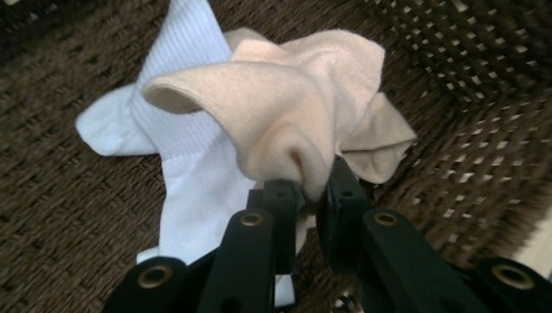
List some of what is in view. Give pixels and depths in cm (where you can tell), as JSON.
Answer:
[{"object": "beige sock", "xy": [293, 111]}, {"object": "white sock", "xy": [189, 189], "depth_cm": 17.3}]

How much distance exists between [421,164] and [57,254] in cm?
24.4

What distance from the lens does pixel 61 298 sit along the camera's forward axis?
0.537 ft

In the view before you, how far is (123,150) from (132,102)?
0.031 m

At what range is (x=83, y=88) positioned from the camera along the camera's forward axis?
0.179 meters

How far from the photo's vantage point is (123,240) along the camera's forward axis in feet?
0.573

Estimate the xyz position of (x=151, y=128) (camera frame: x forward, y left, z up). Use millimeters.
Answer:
(165, 73, 17)

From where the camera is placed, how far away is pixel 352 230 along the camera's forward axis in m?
0.077

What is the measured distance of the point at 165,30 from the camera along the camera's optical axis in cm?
16.4

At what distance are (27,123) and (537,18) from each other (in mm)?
302

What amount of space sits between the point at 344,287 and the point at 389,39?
0.196m

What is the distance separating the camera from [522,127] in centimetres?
15.7

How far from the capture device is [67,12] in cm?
18.3

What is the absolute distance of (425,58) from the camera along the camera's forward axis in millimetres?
228

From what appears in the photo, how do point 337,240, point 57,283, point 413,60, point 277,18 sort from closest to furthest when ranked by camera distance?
point 337,240 < point 57,283 < point 277,18 < point 413,60

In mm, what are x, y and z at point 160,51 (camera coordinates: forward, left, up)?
(162, 66, 60)

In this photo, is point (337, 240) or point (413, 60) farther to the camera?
point (413, 60)

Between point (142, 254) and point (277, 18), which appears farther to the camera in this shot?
point (277, 18)
